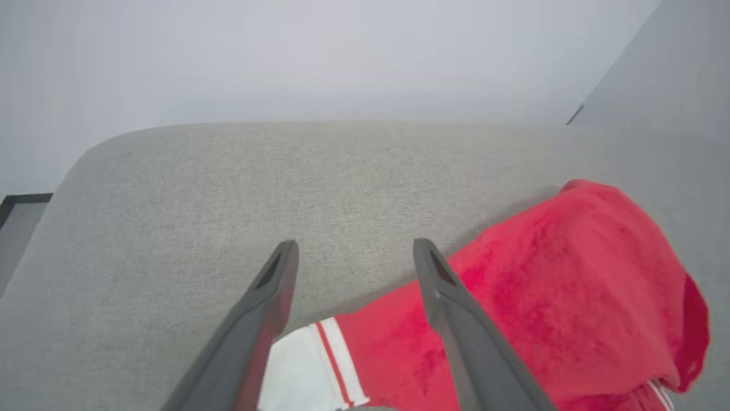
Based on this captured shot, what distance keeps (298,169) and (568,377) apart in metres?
0.335

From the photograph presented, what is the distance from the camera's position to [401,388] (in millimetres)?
213

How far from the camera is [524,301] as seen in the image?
0.271m

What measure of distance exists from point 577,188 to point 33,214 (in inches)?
43.96

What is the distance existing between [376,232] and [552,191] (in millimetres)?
241

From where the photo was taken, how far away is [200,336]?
0.237m

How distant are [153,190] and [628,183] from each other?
62.3 cm

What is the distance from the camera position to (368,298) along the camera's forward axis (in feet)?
0.871

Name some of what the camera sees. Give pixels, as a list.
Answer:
- garment (562,291)

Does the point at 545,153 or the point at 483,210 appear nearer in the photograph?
the point at 483,210

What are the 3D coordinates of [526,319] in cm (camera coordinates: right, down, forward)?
(14.6, 10.4, 26.3)

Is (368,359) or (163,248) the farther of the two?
(163,248)

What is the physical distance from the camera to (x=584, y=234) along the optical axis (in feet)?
0.935

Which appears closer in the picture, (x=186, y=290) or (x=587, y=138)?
(x=186, y=290)

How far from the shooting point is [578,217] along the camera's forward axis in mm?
298

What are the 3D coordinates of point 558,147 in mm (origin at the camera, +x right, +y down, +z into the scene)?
(294, -88, 439)

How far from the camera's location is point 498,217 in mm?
335

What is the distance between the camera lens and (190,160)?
35.8 cm
